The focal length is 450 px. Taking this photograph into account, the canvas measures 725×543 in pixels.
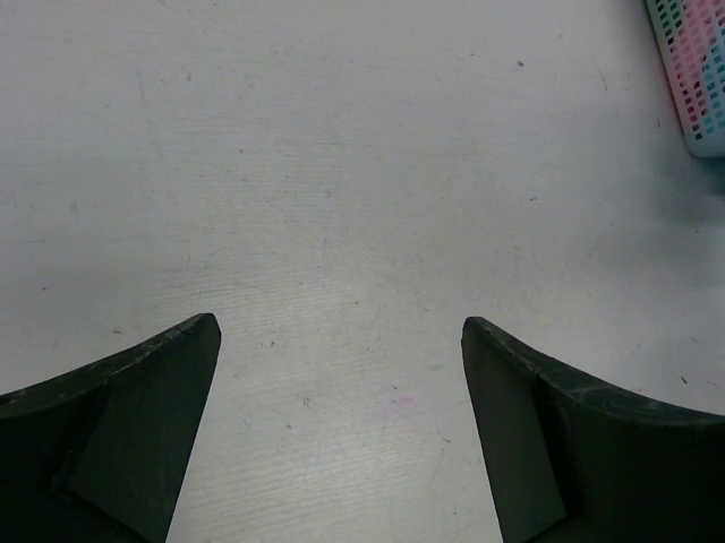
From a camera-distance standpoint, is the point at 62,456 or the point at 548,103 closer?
the point at 62,456

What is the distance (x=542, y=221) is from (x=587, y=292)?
7.8 cm

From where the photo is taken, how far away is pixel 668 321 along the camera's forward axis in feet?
1.43

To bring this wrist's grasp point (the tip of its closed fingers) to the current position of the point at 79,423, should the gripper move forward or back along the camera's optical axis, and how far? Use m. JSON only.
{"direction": "back", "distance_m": 0.072}

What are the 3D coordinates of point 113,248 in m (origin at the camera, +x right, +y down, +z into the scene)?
(-0.150, -0.017, 0.276)

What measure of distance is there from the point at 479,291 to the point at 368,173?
131mm

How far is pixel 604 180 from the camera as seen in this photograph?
441mm

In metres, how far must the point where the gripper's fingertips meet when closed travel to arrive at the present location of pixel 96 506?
0.08

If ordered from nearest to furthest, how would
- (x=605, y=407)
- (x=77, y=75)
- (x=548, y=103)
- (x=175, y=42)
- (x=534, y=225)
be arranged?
(x=605, y=407), (x=77, y=75), (x=175, y=42), (x=534, y=225), (x=548, y=103)

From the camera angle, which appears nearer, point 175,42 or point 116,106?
point 116,106

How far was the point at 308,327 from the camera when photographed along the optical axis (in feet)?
1.01

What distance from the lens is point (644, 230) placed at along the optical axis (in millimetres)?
447

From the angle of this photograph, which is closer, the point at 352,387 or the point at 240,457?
the point at 240,457

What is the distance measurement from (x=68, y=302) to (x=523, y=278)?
13.33 inches

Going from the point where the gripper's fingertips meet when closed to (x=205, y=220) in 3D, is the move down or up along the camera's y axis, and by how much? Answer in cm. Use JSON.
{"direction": "up", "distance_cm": 5.4}

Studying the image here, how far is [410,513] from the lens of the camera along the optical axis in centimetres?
30.9

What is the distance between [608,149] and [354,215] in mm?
298

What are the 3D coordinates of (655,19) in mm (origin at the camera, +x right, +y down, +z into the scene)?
(352, -299, 514)

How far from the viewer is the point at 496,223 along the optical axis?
0.38 metres

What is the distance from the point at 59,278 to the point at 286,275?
137 mm

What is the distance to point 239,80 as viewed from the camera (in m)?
0.33

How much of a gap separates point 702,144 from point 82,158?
59.0cm

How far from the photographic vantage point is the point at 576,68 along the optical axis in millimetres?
459

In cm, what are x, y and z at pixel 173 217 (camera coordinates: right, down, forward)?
(-11.9, -3.8, 29.2)

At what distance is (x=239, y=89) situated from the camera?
0.33 meters

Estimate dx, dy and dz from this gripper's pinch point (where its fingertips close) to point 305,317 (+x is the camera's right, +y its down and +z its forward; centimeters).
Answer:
(-2.8, 1.2, 16.0)

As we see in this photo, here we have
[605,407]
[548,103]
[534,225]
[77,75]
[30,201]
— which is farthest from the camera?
[548,103]
